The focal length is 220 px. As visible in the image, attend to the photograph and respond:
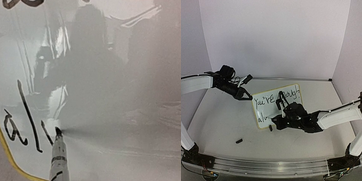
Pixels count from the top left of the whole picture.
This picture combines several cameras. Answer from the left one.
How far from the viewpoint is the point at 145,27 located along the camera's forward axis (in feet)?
0.313

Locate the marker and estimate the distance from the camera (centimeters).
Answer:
[57, 161], 10.8 centimeters

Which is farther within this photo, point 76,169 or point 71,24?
point 76,169

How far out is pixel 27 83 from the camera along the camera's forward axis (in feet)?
0.420

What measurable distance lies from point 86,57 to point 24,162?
0.108 m

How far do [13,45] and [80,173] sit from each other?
0.320ft

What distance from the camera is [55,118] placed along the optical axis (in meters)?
0.134

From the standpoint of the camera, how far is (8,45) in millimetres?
120

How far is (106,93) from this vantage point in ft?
0.378

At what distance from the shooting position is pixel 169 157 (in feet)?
0.393

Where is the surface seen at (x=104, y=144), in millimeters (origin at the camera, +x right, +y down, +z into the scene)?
(9, 32, 130)

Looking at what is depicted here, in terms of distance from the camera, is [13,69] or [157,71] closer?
[157,71]

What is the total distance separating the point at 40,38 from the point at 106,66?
3.8 cm

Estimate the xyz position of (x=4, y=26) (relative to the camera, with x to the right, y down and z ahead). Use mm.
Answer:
(-48, -37, 114)

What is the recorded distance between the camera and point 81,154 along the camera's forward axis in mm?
140

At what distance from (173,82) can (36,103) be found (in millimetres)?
80

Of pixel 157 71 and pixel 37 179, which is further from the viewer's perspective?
pixel 37 179

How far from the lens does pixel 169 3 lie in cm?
8.7
